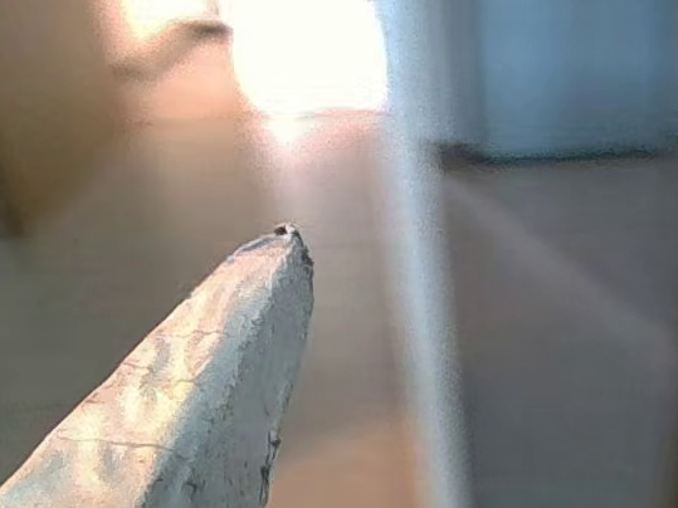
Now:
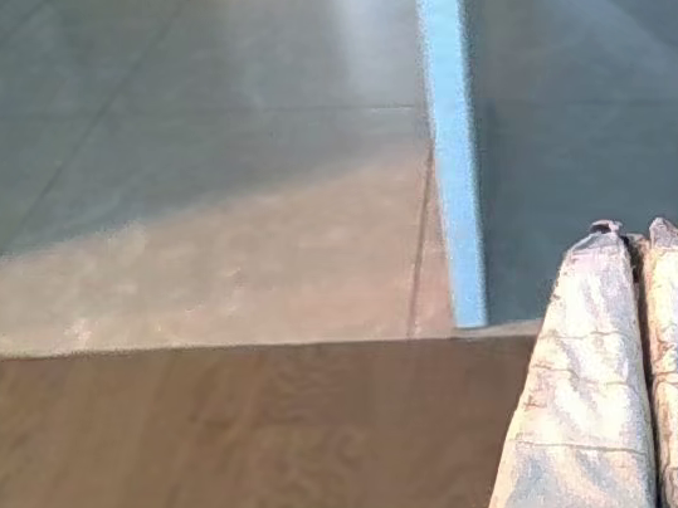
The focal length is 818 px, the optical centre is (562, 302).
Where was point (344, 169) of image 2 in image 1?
[315, 446]
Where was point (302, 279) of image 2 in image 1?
out of view
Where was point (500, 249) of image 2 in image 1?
out of view
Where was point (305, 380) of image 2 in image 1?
out of view
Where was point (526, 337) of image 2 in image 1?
out of view
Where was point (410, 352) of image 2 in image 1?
out of view
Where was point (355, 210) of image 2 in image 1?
[329, 492]
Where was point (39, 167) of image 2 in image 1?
[3, 468]
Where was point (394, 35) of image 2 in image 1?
[354, 300]
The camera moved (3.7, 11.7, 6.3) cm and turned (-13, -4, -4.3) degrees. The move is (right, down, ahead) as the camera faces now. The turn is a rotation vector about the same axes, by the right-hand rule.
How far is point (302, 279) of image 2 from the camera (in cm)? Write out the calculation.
In image 1: out of view, so can't triangulate
Estimated depth ≈ 112.0 cm
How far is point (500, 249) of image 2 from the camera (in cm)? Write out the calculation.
In image 1: out of view, so can't triangulate
Estimated depth ≈ 117.2 cm
